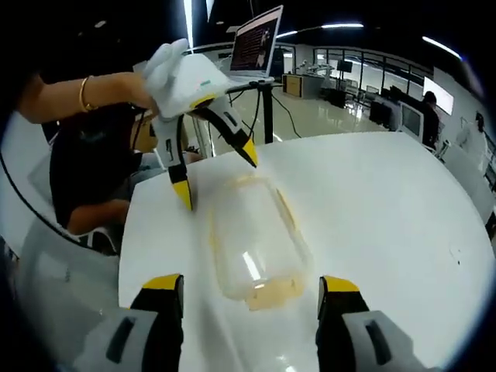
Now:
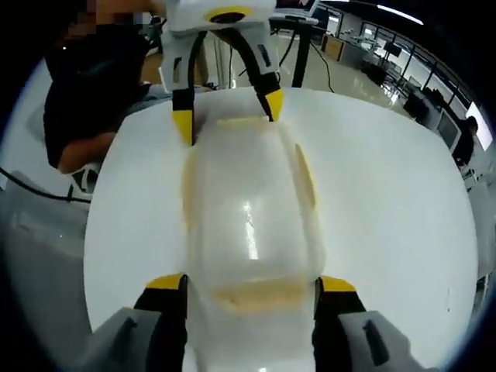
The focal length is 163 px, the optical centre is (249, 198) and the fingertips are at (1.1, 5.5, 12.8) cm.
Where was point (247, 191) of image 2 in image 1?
[247, 232]
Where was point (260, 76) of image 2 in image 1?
[234, 135]
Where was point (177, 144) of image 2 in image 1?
[181, 209]
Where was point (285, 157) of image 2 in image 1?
[271, 199]
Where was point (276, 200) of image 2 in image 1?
[269, 232]
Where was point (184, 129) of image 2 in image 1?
[183, 196]
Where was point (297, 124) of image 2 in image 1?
[274, 173]
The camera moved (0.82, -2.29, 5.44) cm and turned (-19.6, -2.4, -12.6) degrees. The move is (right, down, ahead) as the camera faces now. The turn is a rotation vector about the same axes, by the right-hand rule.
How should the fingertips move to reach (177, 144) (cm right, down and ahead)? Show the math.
Match in image 1: (181, 209)
Lens distortion: too large to triangulate
Estimated depth ≈ 18.0 cm
Right of the camera ≈ -8.9 cm
Down from the camera ≈ -6.7 cm
Offset = (right, down, depth) - fingertips = (-8.9, -6.7, 18.0) - (1.1, 5.5, 12.8) = (-10.0, -12.2, 5.2) cm
Between the fingers? no
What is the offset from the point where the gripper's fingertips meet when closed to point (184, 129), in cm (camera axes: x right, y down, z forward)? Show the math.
Match in image 1: (183, 196)
Lens distortion: too large to triangulate
Estimated depth ≈ 15.9 cm
Right of the camera ≈ -7.2 cm
Down from the camera ≈ -7.7 cm
Offset = (right, down, depth) - fingertips = (-7.2, -7.7, 15.9) - (1.1, 5.5, 12.8) = (-8.3, -13.2, 3.1) cm
Between the fingers? no
